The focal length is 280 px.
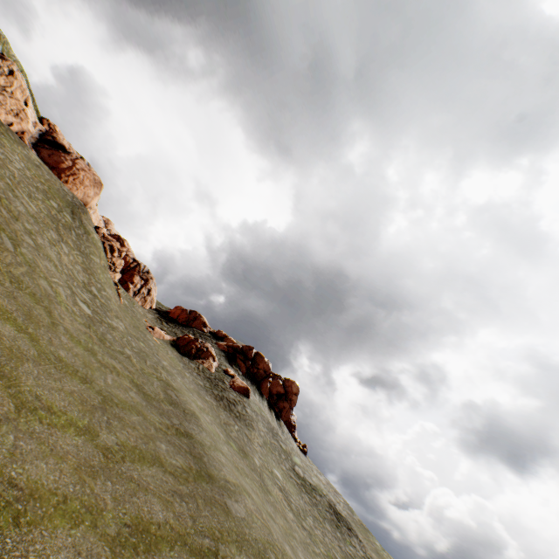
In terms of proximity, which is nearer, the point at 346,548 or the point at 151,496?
the point at 151,496

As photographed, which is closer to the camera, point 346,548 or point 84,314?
point 84,314

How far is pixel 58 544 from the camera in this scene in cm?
562

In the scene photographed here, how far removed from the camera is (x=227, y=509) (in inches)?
445

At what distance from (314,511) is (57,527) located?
81.7ft

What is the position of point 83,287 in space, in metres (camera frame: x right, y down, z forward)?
(-14.88, 0.63, 21.20)

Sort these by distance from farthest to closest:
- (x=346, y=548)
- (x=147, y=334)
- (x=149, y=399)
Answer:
(x=147, y=334), (x=346, y=548), (x=149, y=399)

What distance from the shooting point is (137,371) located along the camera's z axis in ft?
58.4

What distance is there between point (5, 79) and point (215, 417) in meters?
47.9

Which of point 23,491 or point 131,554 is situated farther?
point 131,554

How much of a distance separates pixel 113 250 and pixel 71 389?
28.4 m

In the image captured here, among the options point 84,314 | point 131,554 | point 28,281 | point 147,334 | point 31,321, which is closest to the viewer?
point 131,554

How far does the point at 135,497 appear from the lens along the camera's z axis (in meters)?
8.43

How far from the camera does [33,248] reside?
16.3m

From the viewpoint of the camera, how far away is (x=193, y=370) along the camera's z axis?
31.1m

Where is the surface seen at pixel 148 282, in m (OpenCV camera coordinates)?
(-20.49, 0.48, 43.56)

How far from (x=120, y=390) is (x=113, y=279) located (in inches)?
849

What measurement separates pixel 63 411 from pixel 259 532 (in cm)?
908

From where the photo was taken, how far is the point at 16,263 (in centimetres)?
1327

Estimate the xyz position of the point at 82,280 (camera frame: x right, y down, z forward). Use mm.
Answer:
(-15360, 102, 21797)

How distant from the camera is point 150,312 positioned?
143ft

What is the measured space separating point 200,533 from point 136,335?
19061 mm

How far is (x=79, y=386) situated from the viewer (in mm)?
10969
